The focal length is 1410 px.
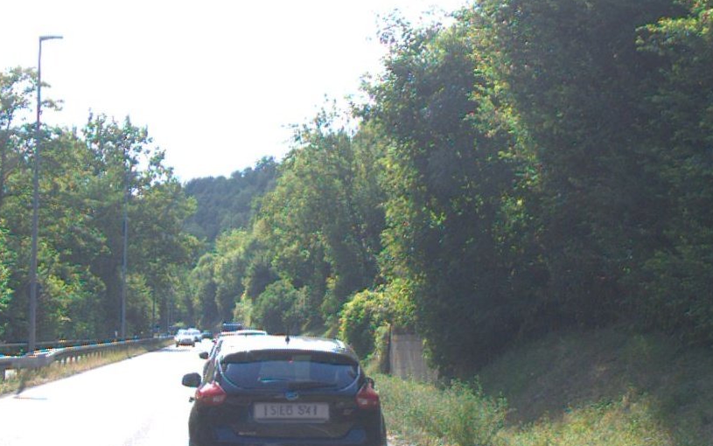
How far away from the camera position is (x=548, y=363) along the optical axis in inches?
980

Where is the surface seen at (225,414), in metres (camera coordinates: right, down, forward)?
(-1.11, 1.54, 11.85)

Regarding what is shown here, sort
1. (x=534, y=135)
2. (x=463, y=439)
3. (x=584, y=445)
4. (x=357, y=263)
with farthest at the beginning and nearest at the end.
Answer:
(x=357, y=263) → (x=534, y=135) → (x=463, y=439) → (x=584, y=445)

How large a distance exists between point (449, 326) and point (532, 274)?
2.21m

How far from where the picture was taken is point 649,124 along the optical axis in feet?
65.7

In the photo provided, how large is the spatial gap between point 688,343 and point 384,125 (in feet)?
37.5

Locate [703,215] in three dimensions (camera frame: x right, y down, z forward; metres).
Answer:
(4.29, -0.08, 17.84)

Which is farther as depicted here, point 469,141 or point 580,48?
point 469,141

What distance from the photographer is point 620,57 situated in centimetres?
1947

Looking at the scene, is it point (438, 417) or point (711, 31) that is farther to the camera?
point (438, 417)

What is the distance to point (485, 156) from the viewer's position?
1142 inches

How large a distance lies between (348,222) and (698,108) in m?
51.3

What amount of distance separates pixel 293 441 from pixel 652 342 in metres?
10.6

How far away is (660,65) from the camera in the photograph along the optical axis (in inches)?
745

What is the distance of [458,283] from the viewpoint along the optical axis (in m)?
30.0

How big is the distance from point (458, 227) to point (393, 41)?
4.72 m

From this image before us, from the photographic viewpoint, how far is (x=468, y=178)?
2837 centimetres

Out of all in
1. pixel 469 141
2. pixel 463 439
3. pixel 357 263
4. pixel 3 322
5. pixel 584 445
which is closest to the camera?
pixel 584 445

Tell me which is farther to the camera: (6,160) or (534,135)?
(6,160)

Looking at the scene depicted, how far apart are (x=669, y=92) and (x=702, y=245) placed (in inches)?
77.9

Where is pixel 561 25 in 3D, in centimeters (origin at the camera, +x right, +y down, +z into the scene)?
(286, -261, 2027)

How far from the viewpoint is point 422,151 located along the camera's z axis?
29.9 metres

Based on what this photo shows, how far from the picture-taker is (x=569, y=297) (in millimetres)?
29122
